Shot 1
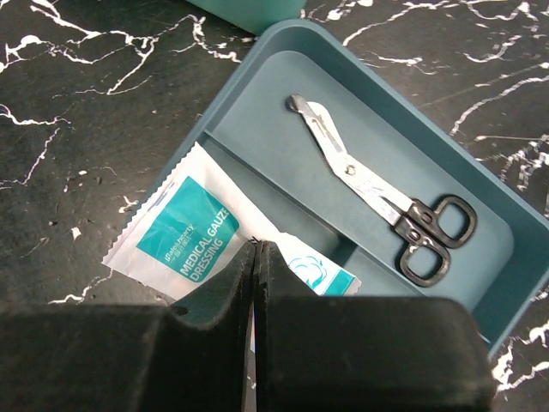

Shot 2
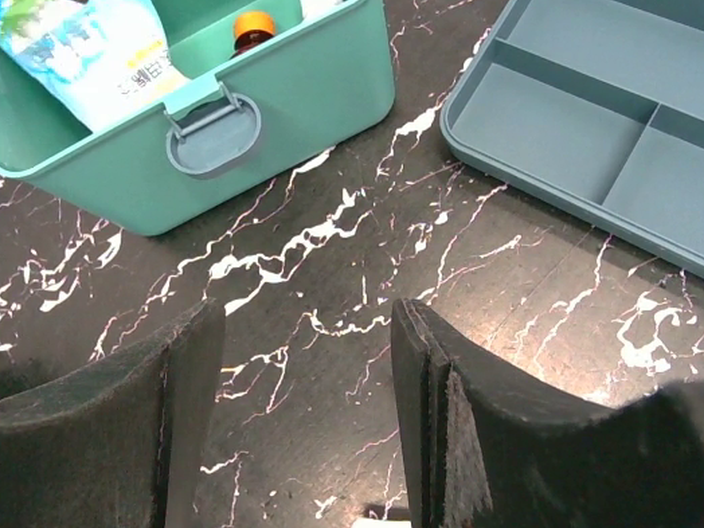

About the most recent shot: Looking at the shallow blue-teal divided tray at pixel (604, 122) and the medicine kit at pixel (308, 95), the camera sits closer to the medicine kit.
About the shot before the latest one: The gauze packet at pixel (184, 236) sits 141mm from the camera.
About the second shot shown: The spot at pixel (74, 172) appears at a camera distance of 259mm.
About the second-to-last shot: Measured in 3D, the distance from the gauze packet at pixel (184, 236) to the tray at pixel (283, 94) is 106mm.
